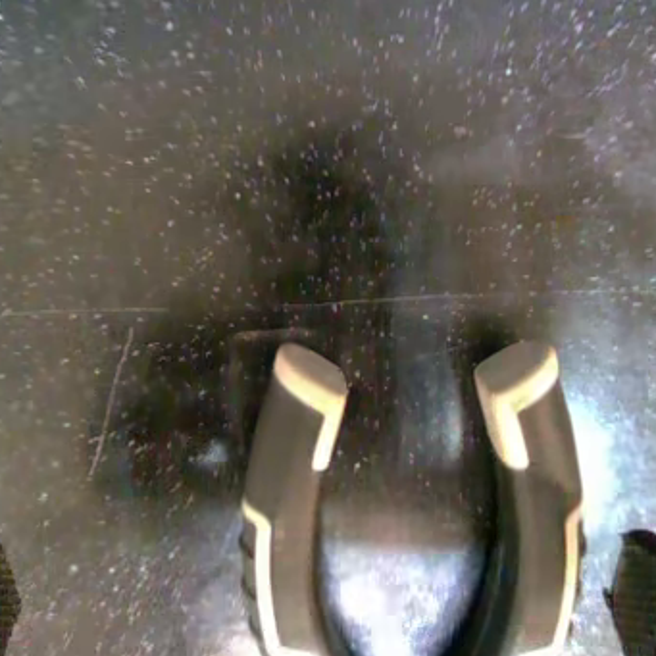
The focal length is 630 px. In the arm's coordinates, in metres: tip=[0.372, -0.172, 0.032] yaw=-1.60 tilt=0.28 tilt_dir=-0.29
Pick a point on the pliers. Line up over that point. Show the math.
Pliers: at (508, 643)
Where the gripper would land: (297, 561)
Offset right in the image ≈ 0.037 m
Offset up in the image ≈ -0.017 m
Image right, in the arm's axes = (cos(yaw), sin(yaw)) = (cos(-1.60), sin(-1.60)) = (-0.029, -1.000)
Image up, in the arm's axes = (-sin(yaw), cos(yaw)) = (1.000, -0.029)
Move = offset right * image right + offset up * image up = 0.037 * (-0.029, -1.000) + (-0.017) * (1.000, -0.029) = (-0.018, -0.037) m
Target = tip + move = (0.372, -0.172) + (-0.018, -0.037) = (0.354, -0.209) m
Distance to move = sqrt((-0.018)^2 + (-0.037)^2) = 0.041 m
Lined up before moving (within 0.02 m)? 0.041 >= 0.02, so no
